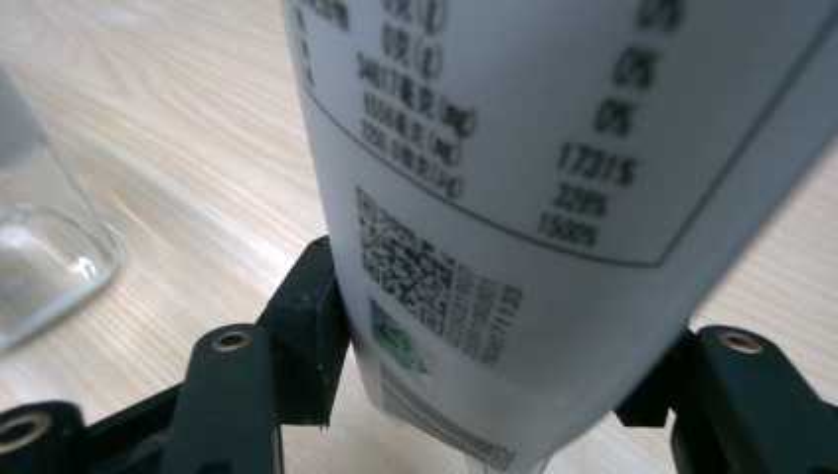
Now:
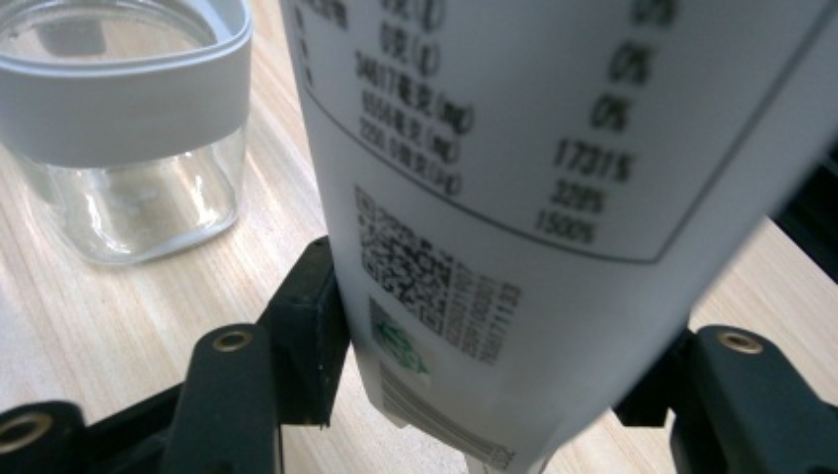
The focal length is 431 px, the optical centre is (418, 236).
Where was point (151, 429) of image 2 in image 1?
on the gripper
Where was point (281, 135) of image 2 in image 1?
[156, 176]
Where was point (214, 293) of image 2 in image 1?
[104, 352]
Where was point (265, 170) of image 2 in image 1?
[144, 214]
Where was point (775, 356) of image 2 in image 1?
on the gripper
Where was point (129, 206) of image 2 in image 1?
out of view
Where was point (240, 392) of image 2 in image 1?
on the gripper
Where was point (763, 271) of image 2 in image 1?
hidden
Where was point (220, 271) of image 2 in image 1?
[107, 328]
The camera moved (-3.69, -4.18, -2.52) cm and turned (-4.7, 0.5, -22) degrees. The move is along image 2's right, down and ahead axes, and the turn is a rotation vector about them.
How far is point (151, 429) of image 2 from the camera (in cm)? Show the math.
Match in image 1: it moves with the camera, so can't triangulate
Estimated depth ≈ 6.5 cm
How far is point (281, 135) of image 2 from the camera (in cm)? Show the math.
Match in image 1: (156, 176)
Lens distortion: small
Corrected for the turn = (156, 176) rotated by (4.7, -0.5, 22) degrees = (194, 42)
Parallax in y = 42 − 135 = -93 px
Pixels from centre = 42 − 236 = -194 px
Depth = (focal length × move down − pixels from centre × move ahead) ÷ parallax = (431 × (-4.18) − (-194) × (-2.52)) ÷ (-93) = (-1801.58 − 488.88) ÷ (-93) = -2290.46 ÷ (-93) = 24.6 cm
